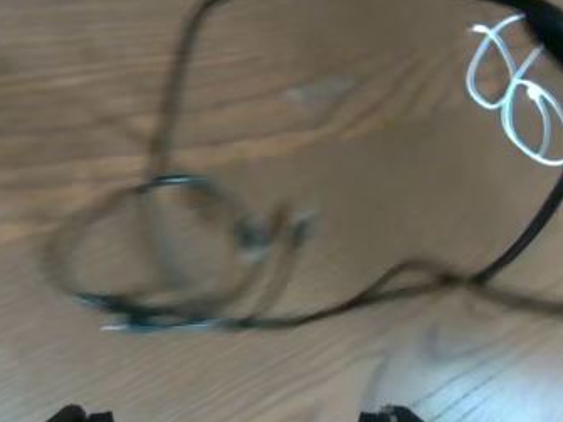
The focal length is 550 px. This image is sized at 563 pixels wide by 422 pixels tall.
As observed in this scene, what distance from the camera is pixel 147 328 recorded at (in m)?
0.320

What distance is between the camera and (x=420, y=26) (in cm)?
57.3

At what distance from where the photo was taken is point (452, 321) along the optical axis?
1.691 ft

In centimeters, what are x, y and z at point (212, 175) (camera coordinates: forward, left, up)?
(37.3, 4.8, 2.4)

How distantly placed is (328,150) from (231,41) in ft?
0.378

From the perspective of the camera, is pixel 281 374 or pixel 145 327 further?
pixel 281 374

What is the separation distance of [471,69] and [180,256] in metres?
0.426

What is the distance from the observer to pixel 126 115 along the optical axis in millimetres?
340

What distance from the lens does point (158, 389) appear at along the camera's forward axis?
0.317 meters

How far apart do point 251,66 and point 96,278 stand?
0.656 ft

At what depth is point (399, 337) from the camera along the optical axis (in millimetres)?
463

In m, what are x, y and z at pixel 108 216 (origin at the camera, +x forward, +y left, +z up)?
(0.319, 0.104, -0.003)

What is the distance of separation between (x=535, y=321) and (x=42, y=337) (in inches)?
20.64

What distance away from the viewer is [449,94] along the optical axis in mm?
582

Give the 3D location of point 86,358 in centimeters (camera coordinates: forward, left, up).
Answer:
(29.4, 10.9, -8.3)

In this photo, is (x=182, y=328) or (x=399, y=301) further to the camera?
(x=399, y=301)

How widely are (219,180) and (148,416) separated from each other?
0.160m

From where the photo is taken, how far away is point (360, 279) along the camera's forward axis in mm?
446

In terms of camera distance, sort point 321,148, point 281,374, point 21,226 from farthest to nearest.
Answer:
point 321,148 → point 281,374 → point 21,226

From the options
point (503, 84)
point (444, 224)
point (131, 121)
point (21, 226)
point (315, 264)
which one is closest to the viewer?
point (21, 226)

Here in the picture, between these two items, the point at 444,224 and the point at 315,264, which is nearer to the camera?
the point at 315,264

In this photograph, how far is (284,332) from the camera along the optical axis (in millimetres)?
386

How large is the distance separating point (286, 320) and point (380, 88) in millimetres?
240
